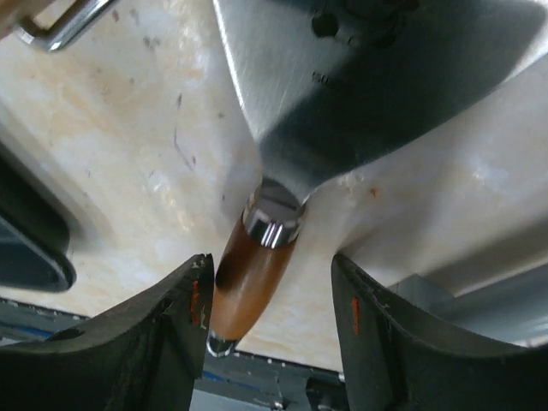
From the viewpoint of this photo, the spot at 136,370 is 7 centimetres away.
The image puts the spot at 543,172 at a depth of 9 centimetres.
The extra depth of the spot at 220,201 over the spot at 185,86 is 4 centimetres.
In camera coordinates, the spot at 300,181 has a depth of 11 centimetres.
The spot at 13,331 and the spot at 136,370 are 45 centimetres apart.
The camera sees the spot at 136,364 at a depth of 7 centimetres.
